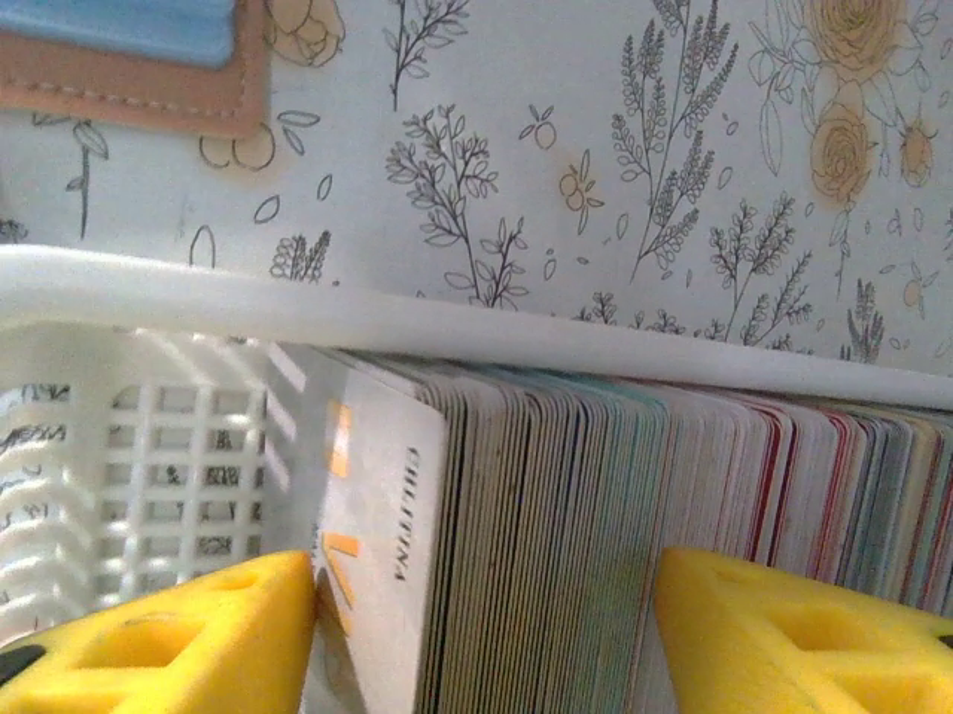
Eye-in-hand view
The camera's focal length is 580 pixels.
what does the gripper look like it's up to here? it seems to be reaching in to handle cards from a packed row.
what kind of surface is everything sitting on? it's a pale surface printed with line-drawn plants and some orangey flowers.
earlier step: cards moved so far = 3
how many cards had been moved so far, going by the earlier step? 3 cards
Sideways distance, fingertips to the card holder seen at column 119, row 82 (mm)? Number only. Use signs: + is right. -62
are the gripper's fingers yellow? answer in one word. yes
